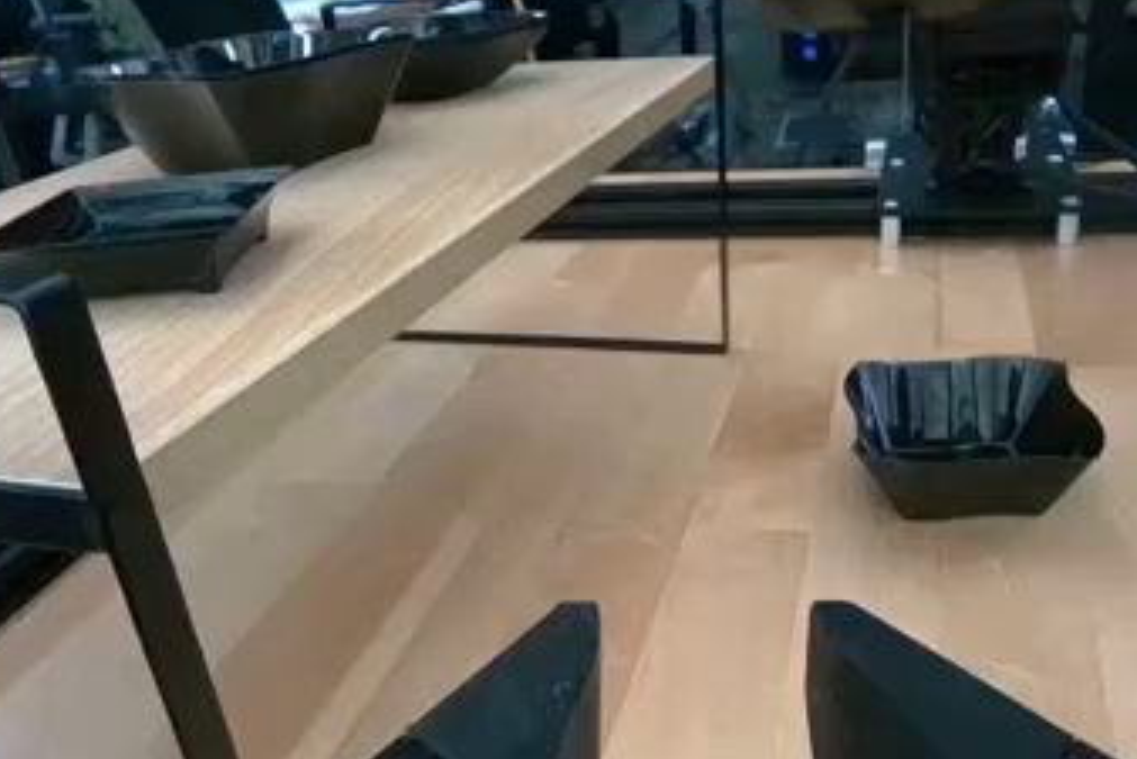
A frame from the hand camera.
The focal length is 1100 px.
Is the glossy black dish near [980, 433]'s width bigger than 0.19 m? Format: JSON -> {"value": false}
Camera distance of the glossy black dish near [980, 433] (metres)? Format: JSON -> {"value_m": 0.418}
